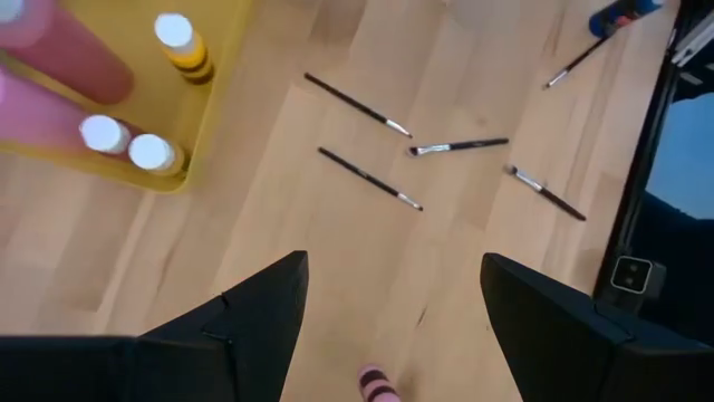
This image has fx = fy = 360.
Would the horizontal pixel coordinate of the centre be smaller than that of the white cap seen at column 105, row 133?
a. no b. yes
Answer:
a. no
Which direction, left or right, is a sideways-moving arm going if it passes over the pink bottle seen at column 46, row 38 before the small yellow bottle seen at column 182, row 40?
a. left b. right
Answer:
b. right
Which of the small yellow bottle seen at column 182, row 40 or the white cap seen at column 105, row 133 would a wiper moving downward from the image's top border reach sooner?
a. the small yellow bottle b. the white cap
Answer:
a. the small yellow bottle
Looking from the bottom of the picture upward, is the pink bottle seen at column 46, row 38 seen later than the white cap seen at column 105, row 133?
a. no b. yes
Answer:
b. yes
